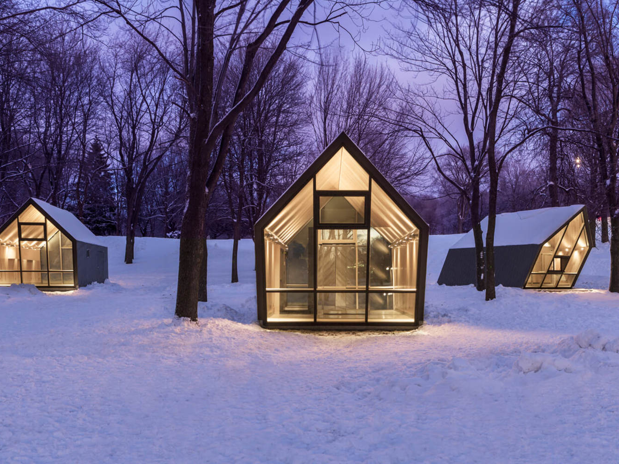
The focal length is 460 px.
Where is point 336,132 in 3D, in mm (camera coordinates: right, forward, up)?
(1333, 22289, 4886)

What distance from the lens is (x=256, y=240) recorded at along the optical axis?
10098mm

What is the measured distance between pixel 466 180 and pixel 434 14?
28.6m

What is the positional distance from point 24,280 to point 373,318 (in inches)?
580

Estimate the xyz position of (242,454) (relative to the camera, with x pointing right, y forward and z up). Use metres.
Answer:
(-0.58, 3.97, -1.91)

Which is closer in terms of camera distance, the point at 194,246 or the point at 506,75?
the point at 194,246

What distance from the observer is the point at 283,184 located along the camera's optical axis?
852 inches

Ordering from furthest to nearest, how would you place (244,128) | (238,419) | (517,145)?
(244,128) → (517,145) → (238,419)

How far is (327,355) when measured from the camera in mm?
7846

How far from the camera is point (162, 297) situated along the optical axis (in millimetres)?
14985

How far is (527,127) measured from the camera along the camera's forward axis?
14433 millimetres

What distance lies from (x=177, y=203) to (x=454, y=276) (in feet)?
101

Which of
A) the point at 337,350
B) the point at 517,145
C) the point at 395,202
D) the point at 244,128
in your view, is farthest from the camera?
the point at 244,128

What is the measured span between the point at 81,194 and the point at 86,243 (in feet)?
37.8

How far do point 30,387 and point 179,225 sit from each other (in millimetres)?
41223

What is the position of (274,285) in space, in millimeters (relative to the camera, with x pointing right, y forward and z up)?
(-787, 10516, -1227)

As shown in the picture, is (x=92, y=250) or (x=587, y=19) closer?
(x=587, y=19)

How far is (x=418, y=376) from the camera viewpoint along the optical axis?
5.81 metres

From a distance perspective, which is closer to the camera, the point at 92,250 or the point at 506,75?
the point at 506,75

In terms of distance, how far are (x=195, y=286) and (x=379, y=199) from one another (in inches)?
175

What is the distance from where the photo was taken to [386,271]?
10655mm

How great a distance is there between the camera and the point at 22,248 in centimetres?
1829

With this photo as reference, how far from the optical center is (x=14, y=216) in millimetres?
17771
